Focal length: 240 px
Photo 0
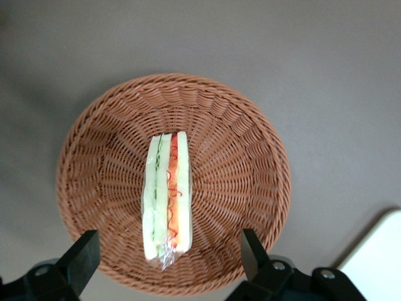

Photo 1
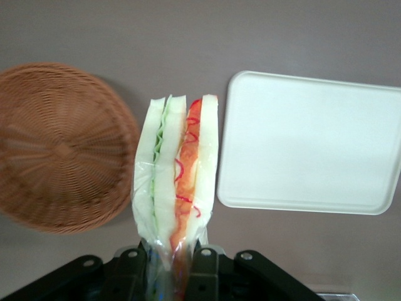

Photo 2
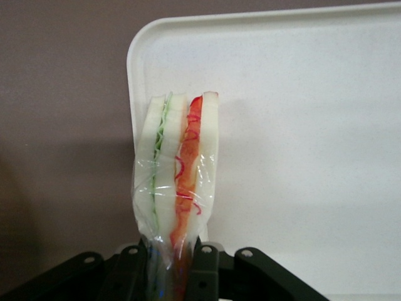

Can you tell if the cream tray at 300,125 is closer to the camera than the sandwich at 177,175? No.
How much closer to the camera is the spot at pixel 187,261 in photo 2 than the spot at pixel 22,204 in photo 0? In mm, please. 242 mm.
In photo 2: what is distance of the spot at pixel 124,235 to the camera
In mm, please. ~235 mm.
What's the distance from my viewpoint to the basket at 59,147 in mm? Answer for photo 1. ~448 mm.
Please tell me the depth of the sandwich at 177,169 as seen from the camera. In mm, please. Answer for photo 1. ~126 mm.
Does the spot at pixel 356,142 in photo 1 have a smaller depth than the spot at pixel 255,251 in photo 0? No.
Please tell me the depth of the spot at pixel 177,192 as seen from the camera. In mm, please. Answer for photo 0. ~263 mm.
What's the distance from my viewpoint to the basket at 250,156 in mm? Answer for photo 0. ~340 mm.
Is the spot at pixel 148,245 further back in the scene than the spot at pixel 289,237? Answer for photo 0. No.
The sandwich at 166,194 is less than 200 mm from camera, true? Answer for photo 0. No.
